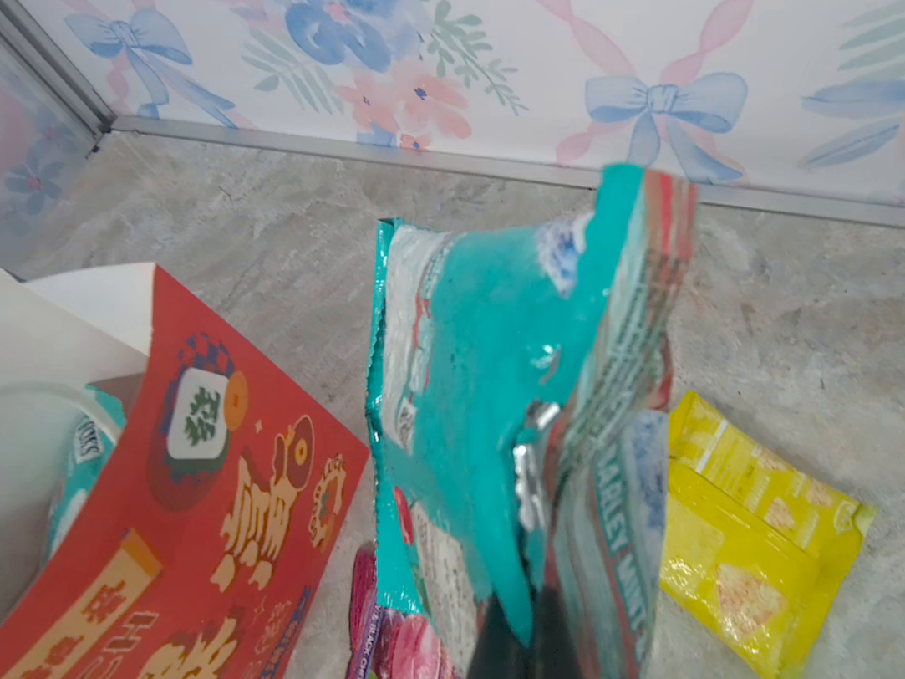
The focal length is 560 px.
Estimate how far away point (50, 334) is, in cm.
29.4
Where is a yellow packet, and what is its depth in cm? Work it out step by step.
Location: (762, 532)
Opposite edges: (694, 615), (790, 466)
Span in the image = √((790 − 694)² + (615 − 466)²) = 177 px
True span ≈ 11.4 cm
Depth = focal length × true span ÷ span in the image = 560 × 11.4 ÷ 177 = 36.1 cm
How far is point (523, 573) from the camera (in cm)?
8.1
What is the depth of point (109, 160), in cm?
65.3
